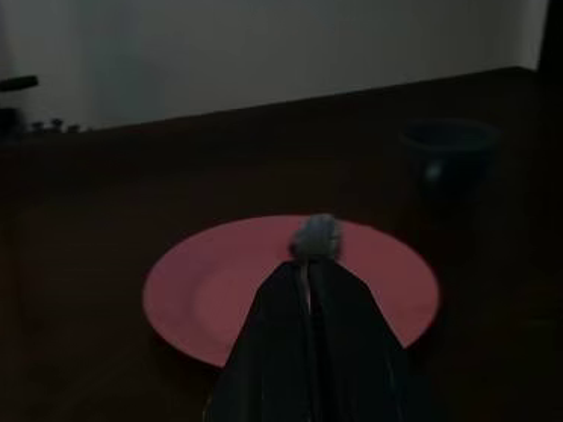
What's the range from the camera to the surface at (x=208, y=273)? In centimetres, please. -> 46.7 centimetres
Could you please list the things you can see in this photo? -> There is a pink plate with a small greyish object on it, a dark bowl-like or cup-like item, a dark tabletop, a pale wall, some dark objects at the left edge, and the dark gripper in front.
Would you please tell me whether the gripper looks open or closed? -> It looks closed or nearly closed.
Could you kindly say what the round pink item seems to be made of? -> Possibly plastic or ceramic.
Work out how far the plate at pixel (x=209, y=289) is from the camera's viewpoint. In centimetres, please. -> 44.6 centimetres
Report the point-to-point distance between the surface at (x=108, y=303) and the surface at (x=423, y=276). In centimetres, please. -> 23.3 centimetres
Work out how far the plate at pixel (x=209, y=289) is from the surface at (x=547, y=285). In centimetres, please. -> 24.6 centimetres
